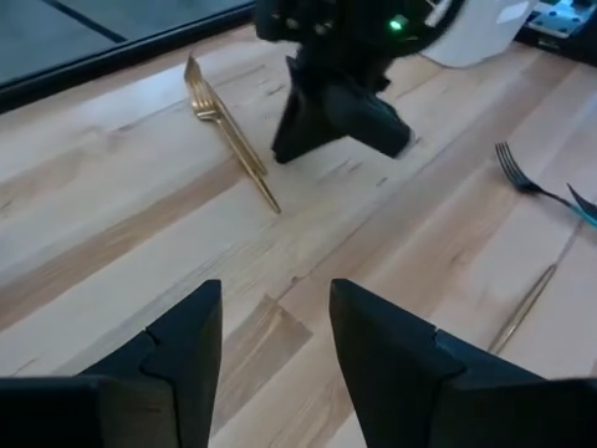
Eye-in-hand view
Q1. When a scanner sweeps this picture from top to bottom, does it reach the fork at (525, 186) earlier than the gold utensil at (514, 321)?
A1. yes

Q2. Measuring the gap starting at the gold utensil at (514, 321) and ending at the gripper, which direction would the ruler point, from the camera's view, right or left?
A2. left

